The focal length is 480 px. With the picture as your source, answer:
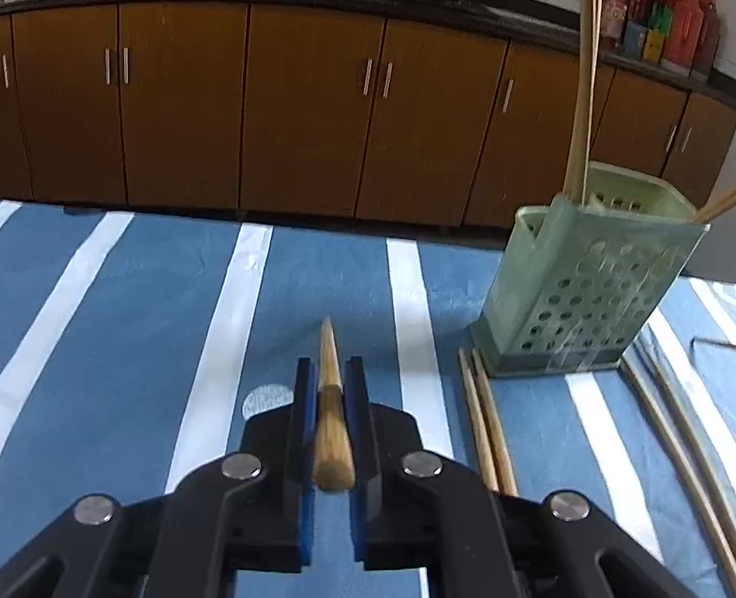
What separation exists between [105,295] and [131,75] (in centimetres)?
111.1

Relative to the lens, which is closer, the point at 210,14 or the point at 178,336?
the point at 178,336

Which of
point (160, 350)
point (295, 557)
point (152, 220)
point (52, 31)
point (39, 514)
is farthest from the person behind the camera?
point (52, 31)

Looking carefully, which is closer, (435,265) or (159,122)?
(435,265)

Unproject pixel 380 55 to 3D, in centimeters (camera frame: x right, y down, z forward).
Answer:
(4.4, -66.0, 118.2)

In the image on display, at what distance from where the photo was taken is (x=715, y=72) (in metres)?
1.461

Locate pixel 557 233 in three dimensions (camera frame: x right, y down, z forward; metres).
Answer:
(0.104, -0.034, 0.245)

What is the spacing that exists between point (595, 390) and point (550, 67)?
4.105ft

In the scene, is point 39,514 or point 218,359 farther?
point 218,359

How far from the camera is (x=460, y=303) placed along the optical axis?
37.6 centimetres

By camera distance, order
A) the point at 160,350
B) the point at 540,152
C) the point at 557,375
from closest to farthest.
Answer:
the point at 160,350, the point at 557,375, the point at 540,152

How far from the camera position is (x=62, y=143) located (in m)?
1.195

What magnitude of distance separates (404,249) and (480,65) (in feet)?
3.476

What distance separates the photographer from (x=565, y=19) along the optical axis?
1623 millimetres

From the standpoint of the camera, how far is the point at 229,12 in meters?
1.043

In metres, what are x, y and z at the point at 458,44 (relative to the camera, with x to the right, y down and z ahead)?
(0.265, -0.700, 1.179)

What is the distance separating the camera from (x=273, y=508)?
73mm

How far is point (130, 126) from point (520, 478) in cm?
136.9

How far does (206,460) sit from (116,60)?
1.271 metres

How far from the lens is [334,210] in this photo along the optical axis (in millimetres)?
1495

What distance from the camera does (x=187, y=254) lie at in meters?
0.360

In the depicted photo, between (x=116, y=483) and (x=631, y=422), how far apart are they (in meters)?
0.334

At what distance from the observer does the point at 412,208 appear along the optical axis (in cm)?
153.0
